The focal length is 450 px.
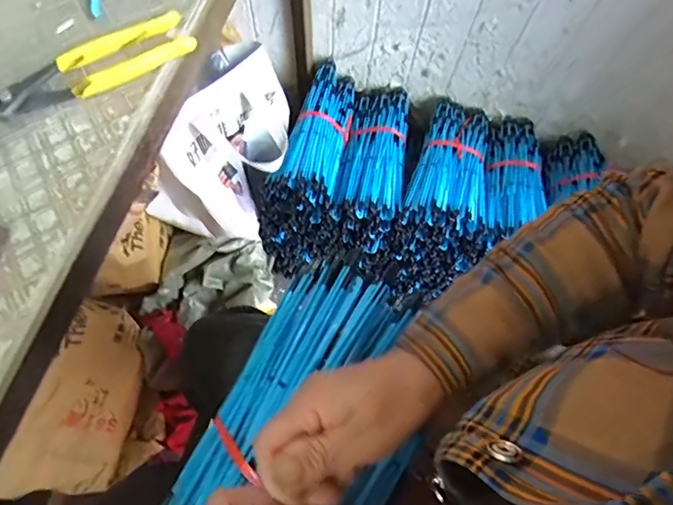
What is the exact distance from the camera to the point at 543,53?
759mm

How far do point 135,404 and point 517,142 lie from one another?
0.933 metres

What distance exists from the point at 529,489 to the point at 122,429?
94.4 cm

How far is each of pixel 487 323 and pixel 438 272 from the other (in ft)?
2.003

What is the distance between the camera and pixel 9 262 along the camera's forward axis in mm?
318

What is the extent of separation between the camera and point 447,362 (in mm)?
267

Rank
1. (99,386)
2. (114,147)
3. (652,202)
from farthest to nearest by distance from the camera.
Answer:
(99,386)
(114,147)
(652,202)

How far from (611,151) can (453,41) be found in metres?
0.355

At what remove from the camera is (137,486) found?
2.530 feet

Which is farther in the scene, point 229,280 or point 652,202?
point 229,280

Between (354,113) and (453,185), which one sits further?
(354,113)

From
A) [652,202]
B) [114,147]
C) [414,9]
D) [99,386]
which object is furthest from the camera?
[99,386]

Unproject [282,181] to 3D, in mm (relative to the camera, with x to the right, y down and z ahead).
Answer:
(-92, -121, 765)

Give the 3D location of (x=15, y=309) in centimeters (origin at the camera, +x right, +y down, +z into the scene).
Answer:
(-21.9, 3.9, 30.3)

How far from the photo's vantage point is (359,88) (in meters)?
0.924

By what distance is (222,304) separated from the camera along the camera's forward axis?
0.993 m

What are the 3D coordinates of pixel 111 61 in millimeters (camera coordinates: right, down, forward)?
(-193, -164, 385)

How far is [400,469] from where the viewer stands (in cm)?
34.2

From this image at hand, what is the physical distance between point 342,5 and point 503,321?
2.266 ft

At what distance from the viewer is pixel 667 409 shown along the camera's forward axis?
0.576 ft

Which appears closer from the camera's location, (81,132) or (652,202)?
(652,202)

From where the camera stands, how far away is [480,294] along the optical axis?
0.923ft

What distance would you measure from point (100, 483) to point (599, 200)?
3.407 feet
